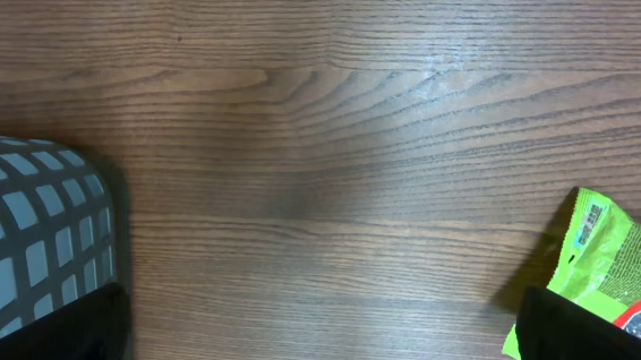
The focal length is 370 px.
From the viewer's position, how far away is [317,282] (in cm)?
32.5

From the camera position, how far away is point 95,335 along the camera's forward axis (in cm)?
7.8

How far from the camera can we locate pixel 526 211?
29.7 cm

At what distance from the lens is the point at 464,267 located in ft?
1.02

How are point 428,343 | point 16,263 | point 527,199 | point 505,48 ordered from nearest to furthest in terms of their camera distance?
point 16,263 → point 505,48 → point 527,199 → point 428,343

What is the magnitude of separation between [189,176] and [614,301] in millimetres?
350

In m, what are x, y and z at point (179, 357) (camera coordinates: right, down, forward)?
(-0.136, 0.171, 0.354)

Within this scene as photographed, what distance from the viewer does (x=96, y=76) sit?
0.30m

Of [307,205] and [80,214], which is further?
[307,205]

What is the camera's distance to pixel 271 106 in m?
0.29

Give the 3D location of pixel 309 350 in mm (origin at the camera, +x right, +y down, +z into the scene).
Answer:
(-10, 158, 341)

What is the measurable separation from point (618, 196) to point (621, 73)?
95 mm

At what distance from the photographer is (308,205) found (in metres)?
0.31

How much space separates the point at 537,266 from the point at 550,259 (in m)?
0.01

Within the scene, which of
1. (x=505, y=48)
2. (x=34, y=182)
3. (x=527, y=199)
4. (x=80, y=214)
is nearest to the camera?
(x=34, y=182)

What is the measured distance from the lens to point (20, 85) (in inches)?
12.06

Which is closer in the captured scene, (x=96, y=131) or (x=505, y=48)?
(x=505, y=48)

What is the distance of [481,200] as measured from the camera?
0.978 ft

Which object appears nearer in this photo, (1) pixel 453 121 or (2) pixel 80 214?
(2) pixel 80 214

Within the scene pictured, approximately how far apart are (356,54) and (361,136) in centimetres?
6.3

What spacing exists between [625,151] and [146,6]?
0.39m

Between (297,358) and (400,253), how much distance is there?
5.55 inches

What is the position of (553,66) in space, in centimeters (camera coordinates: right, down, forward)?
(17.3, -8.5, 27.2)
